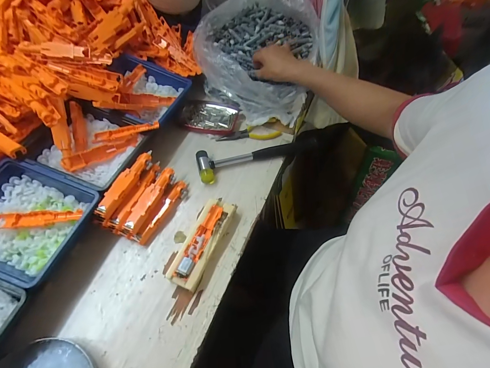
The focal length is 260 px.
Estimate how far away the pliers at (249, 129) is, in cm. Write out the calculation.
Opposite edges: (216, 141), (277, 119)
Physical size parallel to the image plane ≈ 12.8 cm
Size in the image = √((277 - 216)² + (141 - 119)²) = 65 px
Distance = focal length × physical size / size in the image = 260 × 12.8 / 65 = 51.2 cm
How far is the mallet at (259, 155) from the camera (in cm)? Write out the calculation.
Opposite edges: (196, 158), (318, 145)
Physical size parallel to the image plane ≈ 23.1 cm
Size in the image = √((318 - 196)² + (158 - 145)²) = 123 px
Distance = focal length × physical size / size in the image = 260 × 23.1 / 123 = 48.8 cm
